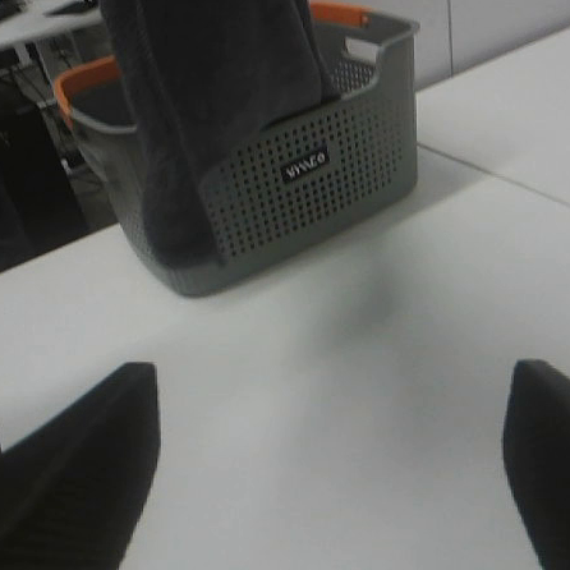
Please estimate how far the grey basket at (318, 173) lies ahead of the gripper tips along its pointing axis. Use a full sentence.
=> The gripper's remaining advance to be level with the grey basket at (318, 173) is 43.9 cm.
